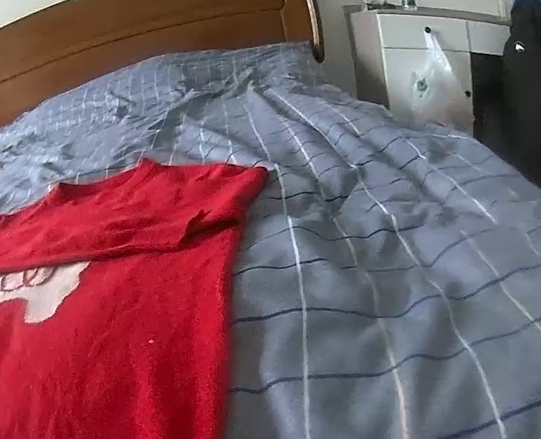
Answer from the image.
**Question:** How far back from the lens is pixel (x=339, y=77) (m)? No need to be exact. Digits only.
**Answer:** 2.00

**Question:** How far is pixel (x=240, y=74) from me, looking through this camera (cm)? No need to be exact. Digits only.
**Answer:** 147

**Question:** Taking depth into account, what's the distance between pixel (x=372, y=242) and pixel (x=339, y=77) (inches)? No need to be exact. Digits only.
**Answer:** 72

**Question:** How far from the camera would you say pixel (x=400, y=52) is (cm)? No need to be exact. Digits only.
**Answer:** 156

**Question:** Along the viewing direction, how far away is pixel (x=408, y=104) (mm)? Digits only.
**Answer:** 1636

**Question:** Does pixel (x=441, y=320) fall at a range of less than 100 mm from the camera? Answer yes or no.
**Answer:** no

